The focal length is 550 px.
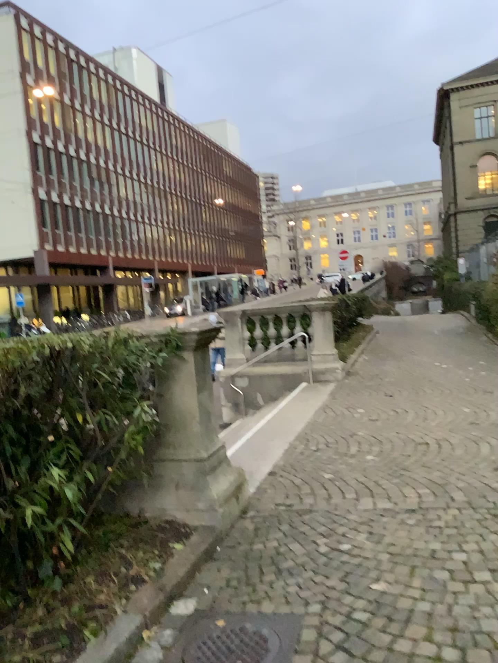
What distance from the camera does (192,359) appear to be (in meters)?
3.95

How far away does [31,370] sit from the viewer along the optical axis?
9.37ft

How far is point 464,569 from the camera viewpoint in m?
2.97

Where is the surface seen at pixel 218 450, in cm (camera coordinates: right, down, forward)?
(-23, 96, 414)

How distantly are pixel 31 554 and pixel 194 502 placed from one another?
120 cm

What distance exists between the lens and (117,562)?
10.6 feet

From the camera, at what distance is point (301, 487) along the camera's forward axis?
452cm

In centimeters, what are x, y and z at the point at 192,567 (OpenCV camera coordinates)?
(-34, 146, 330)

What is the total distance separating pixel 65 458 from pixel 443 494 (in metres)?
2.69

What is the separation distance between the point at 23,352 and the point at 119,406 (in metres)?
0.90

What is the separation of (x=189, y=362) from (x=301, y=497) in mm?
1419

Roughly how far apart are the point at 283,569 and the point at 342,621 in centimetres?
63

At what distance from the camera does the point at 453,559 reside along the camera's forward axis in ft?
10.1

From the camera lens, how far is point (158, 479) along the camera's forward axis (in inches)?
153

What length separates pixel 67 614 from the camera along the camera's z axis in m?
2.72

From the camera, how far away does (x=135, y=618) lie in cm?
273

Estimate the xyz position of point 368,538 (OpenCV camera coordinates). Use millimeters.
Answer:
(764, 1362, 3482)
